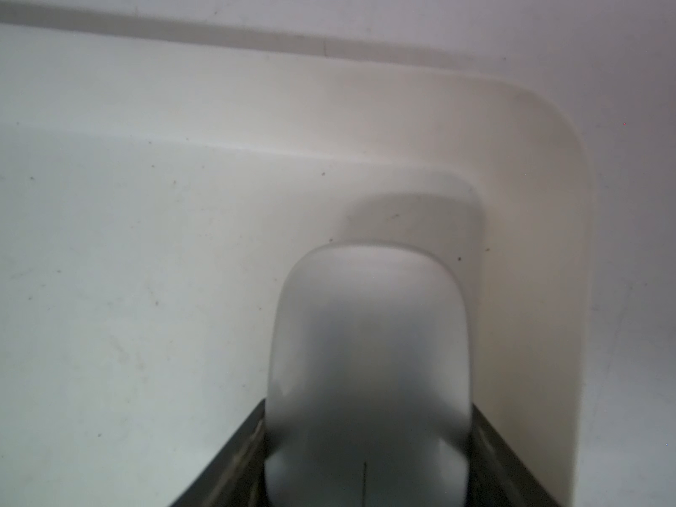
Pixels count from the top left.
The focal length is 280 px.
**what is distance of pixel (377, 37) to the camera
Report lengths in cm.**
10.6 cm.

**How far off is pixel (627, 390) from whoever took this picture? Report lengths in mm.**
103 mm.

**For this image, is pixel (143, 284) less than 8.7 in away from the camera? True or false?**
True.

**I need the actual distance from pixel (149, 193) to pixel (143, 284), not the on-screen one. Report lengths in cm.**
3.1 cm.

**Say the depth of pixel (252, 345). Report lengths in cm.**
10.9 cm.

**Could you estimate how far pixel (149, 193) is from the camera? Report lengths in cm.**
11.0 cm.

